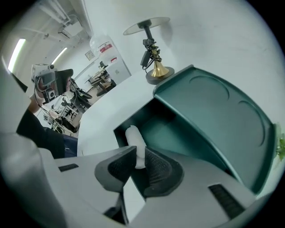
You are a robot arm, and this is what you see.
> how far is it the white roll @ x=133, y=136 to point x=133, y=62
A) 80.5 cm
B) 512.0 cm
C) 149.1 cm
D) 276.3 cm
A) 80.5 cm
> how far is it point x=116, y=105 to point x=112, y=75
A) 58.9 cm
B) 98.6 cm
B) 98.6 cm
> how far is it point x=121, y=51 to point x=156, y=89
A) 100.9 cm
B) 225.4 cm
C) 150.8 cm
A) 100.9 cm
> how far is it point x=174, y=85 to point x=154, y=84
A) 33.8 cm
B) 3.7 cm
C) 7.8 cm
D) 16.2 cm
D) 16.2 cm
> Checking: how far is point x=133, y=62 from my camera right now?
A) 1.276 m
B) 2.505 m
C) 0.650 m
C) 0.650 m
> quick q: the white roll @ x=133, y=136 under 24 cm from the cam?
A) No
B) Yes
B) Yes
